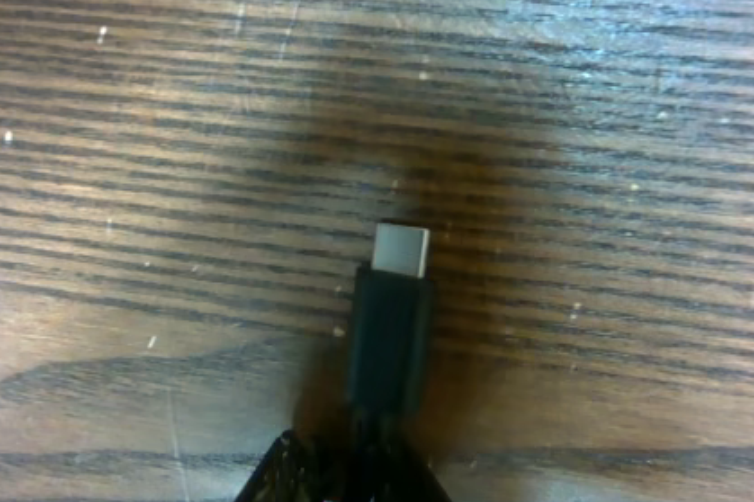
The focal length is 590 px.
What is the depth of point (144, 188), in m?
0.10
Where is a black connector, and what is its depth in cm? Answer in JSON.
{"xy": [391, 315], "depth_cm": 8.5}
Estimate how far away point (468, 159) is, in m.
0.09
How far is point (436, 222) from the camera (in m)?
0.09
